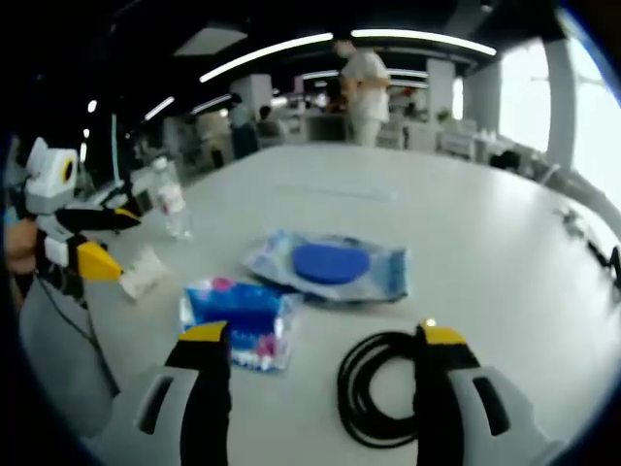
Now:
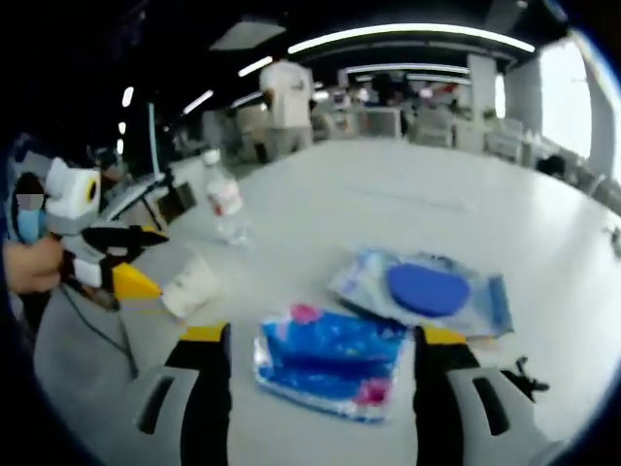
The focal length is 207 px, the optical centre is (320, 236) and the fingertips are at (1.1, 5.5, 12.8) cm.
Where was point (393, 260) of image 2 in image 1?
[301, 241]
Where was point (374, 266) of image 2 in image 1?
[283, 246]
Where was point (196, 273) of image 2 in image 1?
[146, 258]
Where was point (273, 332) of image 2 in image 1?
[195, 295]
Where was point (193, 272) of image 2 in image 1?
[144, 257]
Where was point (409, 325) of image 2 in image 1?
[303, 290]
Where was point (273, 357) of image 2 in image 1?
[195, 317]
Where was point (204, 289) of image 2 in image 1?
[152, 271]
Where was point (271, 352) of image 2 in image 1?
[194, 312]
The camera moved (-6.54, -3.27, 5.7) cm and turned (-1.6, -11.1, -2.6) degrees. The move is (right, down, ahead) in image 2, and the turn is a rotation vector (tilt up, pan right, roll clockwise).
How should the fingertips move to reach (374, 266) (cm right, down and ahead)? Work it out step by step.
In image 1: (283, 246)
Lens distortion: small
Corrected for the turn = (283, 246) rotated by (1.6, 11.1, 2.6) degrees = (323, 239)
Parallax in x = 323 − 374 = -51 px
Pixels from centre = 323 − 320 = 3 px
Depth = (focal length × move right − pixels from centre × move ahead) / parallax = (207 × (-6.54) − 3 × 5.7) / (-51) = (-1353.78 − 17.1) / (-51) = -1370.88 / (-51) = 26.9 cm
Right of the camera ≈ 7.2 cm
Down from the camera ≈ 4.0 cm
Offset = (right, down, depth) − fingertips = (7.2, 4.0, 26.9) − (1.1, 5.5, 12.8) = (6.1, -1.5, 14.1) cm
If I closed now, would that point be between the fingertips? no
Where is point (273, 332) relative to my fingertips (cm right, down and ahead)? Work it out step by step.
In image 1: (195, 295)
Lens distortion: significant, but it mostly cancels in the depth
Corrected for the turn = (195, 295) rotated by (1.6, 11.1, 2.6) degrees = (243, 280)
Parallax in y = 280 − 332 = -52 px
Pixels from centre = 280 − 236 = 44 px
Depth = (focal length × move down − pixels from centre × move ahead) / parallax = (207 × (-3.27) − 44 × 5.7) / (-52) = (-676.89 − 250.8) / (-52) = -927.69 / (-52) = 17.8 cm
Right of the camera ≈ -4.5 cm
Down from the camera ≈ 9.2 cm
Offset = (right, down, depth) − fingertips = (-4.5, 9.2, 17.8) − (1.1, 5.5, 12.8) = (-5.6, 3.7, 5.0) cm
If I closed now, would that point be between the fingertips? no
